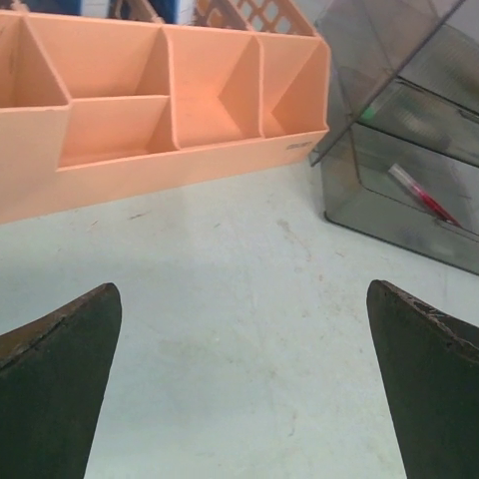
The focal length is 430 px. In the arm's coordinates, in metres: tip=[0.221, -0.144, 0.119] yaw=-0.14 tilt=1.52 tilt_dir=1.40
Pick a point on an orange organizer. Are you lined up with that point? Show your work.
Orange organizer: pixel (13, 115)
Where the gripper would land, going straight down: (143, 386)
Offset right in the picture ≈ -0.093 m
Offset up in the picture ≈ 0.076 m
Picture right, in the arm's axes = (cos(yaw), sin(yaw)) = (cos(-0.14), sin(-0.14)) = (0.990, -0.140)
Picture up, in the arm's axes = (-sin(yaw), cos(yaw)) = (0.140, 0.990)
Move = offset right × picture right + offset up × picture up = -0.093 × (0.990, -0.140) + 0.076 × (0.140, 0.990) = (-0.081, 0.088) m
Target = tip + move = (0.221, -0.144) + (-0.081, 0.088) = (0.140, -0.056) m
Distance to move = √((-0.081)² + 0.088²) = 0.120 m
Lined up (within 0.02 m)? 0.120 ≥ 0.02, so no
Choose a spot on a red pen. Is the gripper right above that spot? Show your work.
Red pen: pixel (407, 182)
Where the gripper would land, going straight down: (143, 386)
Offset right in the picture ≈ 0.247 m
Offset up in the picture ≈ 0.246 m
Picture right, in the arm's axes = (cos(yaw), sin(yaw)) = (cos(-0.14), sin(-0.14)) = (0.990, -0.140)
Picture up, in the arm's axes = (-sin(yaw), cos(yaw)) = (0.140, 0.990)
Move = offset right × picture right + offset up × picture up = 0.247 × (0.990, -0.140) + 0.246 × (0.140, 0.990) = (0.279, 0.209) m
Target = tip + move = (0.221, -0.144) + (0.279, 0.209) = (0.500, 0.065) m
Distance to move = √(0.279² + 0.209²) = 0.349 m
Lined up (within 0.02 m)? 0.349 ≥ 0.02, so no
